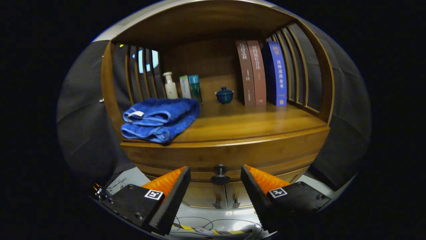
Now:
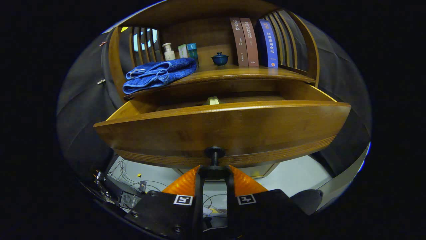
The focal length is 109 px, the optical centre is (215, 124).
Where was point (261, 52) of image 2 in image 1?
[269, 85]
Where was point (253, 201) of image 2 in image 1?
on the gripper
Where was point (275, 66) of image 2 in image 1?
[284, 104]
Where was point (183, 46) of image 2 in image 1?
[185, 77]
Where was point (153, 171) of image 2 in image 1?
hidden
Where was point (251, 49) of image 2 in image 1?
[259, 84]
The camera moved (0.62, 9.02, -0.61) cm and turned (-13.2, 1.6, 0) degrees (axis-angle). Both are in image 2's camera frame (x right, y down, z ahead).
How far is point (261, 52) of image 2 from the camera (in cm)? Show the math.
In image 1: (269, 85)
Lens distortion: too large to triangulate
Depth by eye ≈ 30.8 cm
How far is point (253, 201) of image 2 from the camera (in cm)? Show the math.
In image 1: it moves with the camera, so can't triangulate
Depth by eye ≈ 5.2 cm
